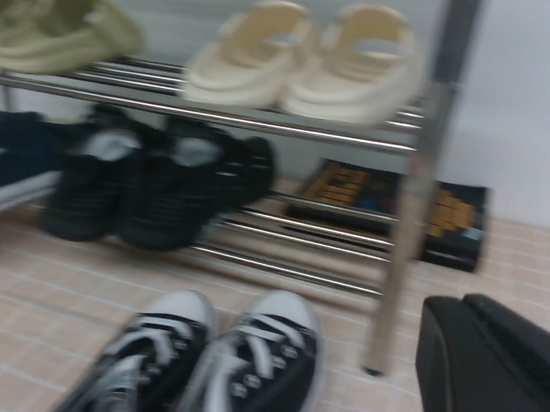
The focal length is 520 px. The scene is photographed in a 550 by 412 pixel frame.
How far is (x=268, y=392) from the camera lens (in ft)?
1.307

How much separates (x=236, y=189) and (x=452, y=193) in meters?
0.405

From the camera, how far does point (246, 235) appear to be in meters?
0.741

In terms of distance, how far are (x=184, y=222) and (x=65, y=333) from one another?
16.2 centimetres

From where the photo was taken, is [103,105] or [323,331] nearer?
[323,331]

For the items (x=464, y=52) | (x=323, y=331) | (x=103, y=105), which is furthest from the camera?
(x=103, y=105)

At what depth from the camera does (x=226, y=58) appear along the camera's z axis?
0.575 meters

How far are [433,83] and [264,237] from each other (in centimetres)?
36.5

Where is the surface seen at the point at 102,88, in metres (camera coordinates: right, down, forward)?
(-0.209, -0.142, 0.625)

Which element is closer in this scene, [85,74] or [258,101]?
[258,101]

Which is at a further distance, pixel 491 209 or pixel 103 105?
pixel 491 209

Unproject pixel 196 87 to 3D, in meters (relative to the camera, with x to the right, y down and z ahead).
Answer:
(-0.077, -0.117, 0.511)

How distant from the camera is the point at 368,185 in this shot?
829mm

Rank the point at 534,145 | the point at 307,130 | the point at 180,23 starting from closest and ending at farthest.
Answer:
the point at 307,130, the point at 534,145, the point at 180,23

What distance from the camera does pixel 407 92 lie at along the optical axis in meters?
0.470

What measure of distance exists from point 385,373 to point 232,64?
35.9 cm

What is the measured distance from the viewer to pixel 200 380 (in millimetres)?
387

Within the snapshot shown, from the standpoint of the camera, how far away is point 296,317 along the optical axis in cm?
49.1

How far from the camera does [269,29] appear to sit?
0.578 m

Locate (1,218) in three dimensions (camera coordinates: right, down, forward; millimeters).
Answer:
(-381, 17, 711)

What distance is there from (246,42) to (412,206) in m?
0.282

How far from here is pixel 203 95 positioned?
0.505 m

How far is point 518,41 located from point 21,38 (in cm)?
63.9
